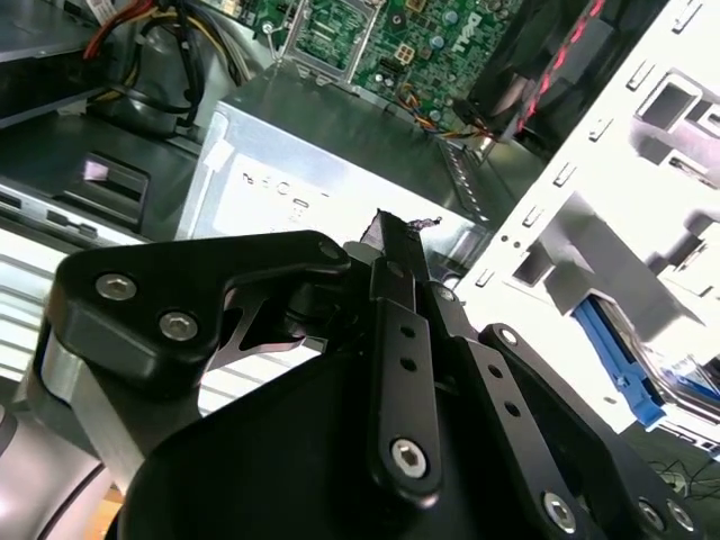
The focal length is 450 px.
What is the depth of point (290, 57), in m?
0.297
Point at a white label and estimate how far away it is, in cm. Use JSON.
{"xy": [263, 199], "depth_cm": 21.5}
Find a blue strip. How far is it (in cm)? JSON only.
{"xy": [628, 376], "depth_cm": 30.7}
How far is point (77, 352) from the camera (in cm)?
7.2
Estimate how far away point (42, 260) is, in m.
0.224
